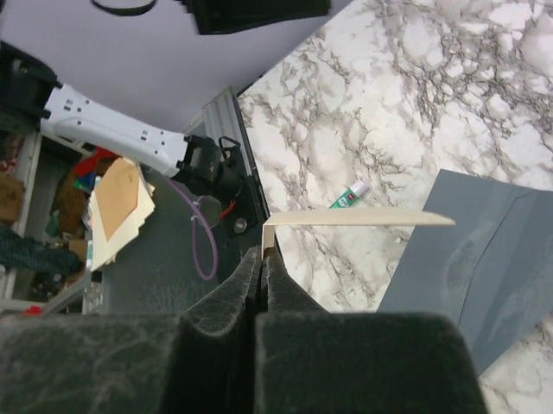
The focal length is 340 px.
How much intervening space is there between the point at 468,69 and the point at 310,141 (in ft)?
0.85

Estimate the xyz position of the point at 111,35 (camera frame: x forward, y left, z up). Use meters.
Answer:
(0.656, 0.330, 0.341)

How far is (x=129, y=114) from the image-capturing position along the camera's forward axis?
0.81m

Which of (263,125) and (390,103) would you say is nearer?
(390,103)

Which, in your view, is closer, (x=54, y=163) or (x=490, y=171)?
(x=490, y=171)

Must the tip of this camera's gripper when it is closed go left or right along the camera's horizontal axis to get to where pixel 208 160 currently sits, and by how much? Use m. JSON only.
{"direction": "left", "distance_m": 0.112}

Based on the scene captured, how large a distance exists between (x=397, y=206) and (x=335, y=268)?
0.12 metres

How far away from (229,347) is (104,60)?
0.80 m

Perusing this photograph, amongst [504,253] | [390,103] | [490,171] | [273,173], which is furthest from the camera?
[273,173]

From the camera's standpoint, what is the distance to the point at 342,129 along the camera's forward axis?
1.874ft

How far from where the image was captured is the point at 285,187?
0.60 meters

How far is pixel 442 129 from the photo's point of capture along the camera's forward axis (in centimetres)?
46.7

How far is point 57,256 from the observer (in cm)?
191.8

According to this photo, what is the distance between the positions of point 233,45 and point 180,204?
0.37m

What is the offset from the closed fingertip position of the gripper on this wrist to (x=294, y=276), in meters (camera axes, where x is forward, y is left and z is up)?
(0.380, -0.029, -0.085)

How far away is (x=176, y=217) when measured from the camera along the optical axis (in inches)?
29.71

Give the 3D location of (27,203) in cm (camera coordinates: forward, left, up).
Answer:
(209.1, 157.5, 3.9)

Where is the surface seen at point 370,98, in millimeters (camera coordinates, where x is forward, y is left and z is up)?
(559, -151, 184)

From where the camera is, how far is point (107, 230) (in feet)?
2.87

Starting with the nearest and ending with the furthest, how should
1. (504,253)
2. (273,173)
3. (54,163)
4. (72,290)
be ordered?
(504,253) < (273,173) < (72,290) < (54,163)

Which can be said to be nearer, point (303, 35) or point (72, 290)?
point (303, 35)

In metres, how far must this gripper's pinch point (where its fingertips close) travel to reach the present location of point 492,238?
0.35

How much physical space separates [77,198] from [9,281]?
717mm

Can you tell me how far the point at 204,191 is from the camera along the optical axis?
59.2 cm

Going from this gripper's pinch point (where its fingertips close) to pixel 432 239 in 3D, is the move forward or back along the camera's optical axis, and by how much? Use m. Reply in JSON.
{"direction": "forward", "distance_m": 0.276}

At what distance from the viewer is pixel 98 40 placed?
65.7cm

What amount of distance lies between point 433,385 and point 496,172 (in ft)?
1.51
